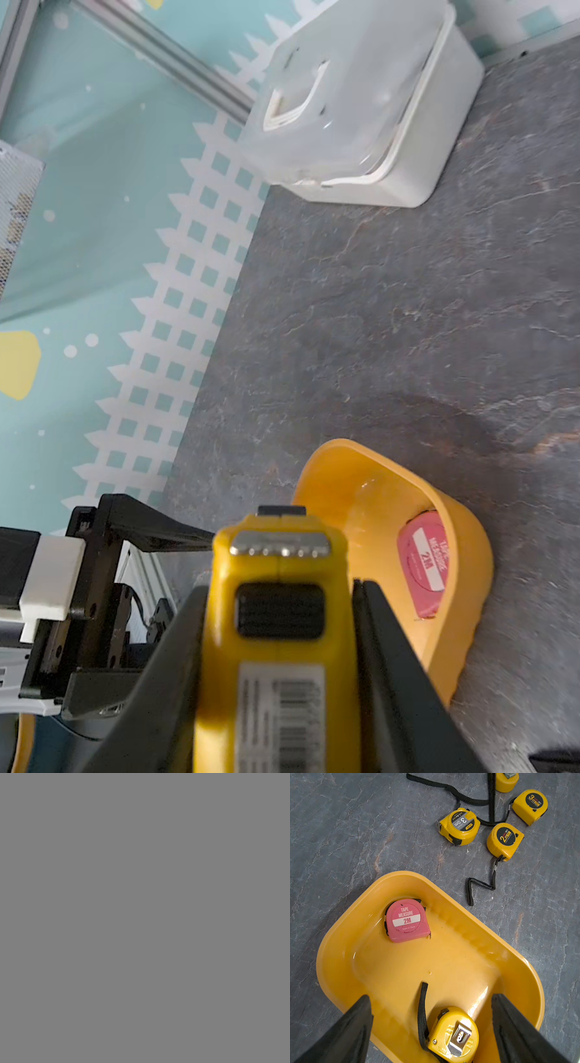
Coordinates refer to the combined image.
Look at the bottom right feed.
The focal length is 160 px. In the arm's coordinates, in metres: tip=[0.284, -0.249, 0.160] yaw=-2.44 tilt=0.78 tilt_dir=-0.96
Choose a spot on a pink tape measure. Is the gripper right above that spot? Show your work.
Pink tape measure: pixel (407, 921)
Going straight down, the gripper lands at: (421, 983)
Offset right in the image ~ -0.021 m
Offset up in the image ~ 0.081 m
Image right, in the arm's axes = (cos(yaw), sin(yaw)) = (cos(-2.44), sin(-2.44)) = (-0.764, -0.645)
Image up, in the arm's axes = (-sin(yaw), cos(yaw)) = (0.645, -0.764)
Move = offset right * image right + offset up * image up = -0.021 * (-0.764, -0.645) + 0.081 * (0.645, -0.764) = (0.068, -0.048) m
Target = tip + move = (0.284, -0.249) + (0.068, -0.048) = (0.352, -0.297) m
Length of the move = sqrt(0.068**2 + (-0.048)**2) = 0.083 m
Lined up (within 0.02 m)? 0.083 >= 0.02, so no
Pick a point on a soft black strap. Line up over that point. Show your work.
Soft black strap: pixel (422, 1012)
Going straight down, the gripper lands at: (421, 983)
Offset right in the image ~ 0.002 m
Offset up in the image ~ -0.032 m
Image right, in the arm's axes = (cos(yaw), sin(yaw)) = (cos(-2.44), sin(-2.44)) = (-0.764, -0.645)
Image up, in the arm's axes = (-sin(yaw), cos(yaw)) = (0.645, -0.764)
Move = offset right * image right + offset up * image up = 0.002 * (-0.764, -0.645) + (-0.032) * (0.645, -0.764) = (-0.022, 0.023) m
Target = tip + move = (0.284, -0.249) + (-0.022, 0.023) = (0.262, -0.226) m
Length of the move = sqrt((-0.022)**2 + 0.023**2) = 0.032 m
Lined up already (within 0.02 m)? 0.032 >= 0.02, so no
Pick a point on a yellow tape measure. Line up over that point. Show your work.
Yellow tape measure: pixel (453, 1034)
Going straight down, the gripper lands at: (421, 983)
Offset right in the image ~ 0.040 m
Offset up in the image ~ -0.053 m
Image right, in the arm's axes = (cos(yaw), sin(yaw)) = (cos(-2.44), sin(-2.44)) = (-0.764, -0.645)
Image up, in the arm's axes = (-sin(yaw), cos(yaw)) = (0.645, -0.764)
Move = offset right * image right + offset up * image up = 0.040 * (-0.764, -0.645) + (-0.053) * (0.645, -0.764) = (-0.065, 0.015) m
Target = tip + move = (0.284, -0.249) + (-0.065, 0.015) = (0.219, -0.234) m
Length of the move = sqrt((-0.065)**2 + 0.015**2) = 0.067 m
Lined up already (within 0.02 m)? 0.067 >= 0.02, so no
